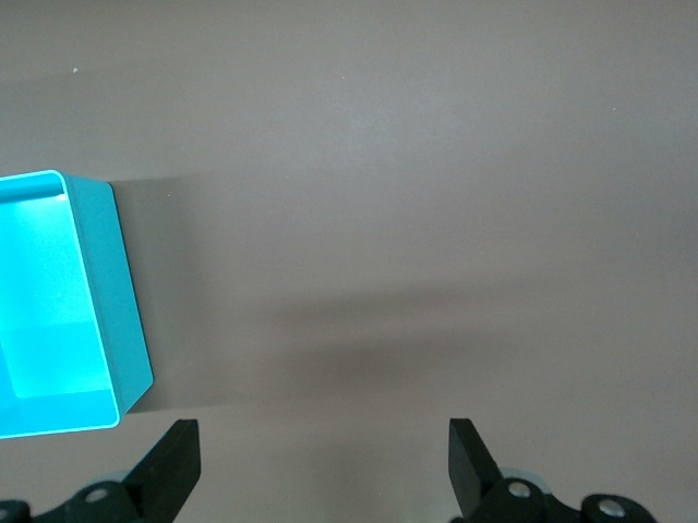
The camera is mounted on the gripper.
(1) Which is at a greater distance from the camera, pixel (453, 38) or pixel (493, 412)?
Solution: Probably pixel (493, 412).
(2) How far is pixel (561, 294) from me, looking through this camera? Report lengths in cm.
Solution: Depth: 56.1 centimeters.
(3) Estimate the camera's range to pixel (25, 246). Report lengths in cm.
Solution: It's 58.5 centimeters away.
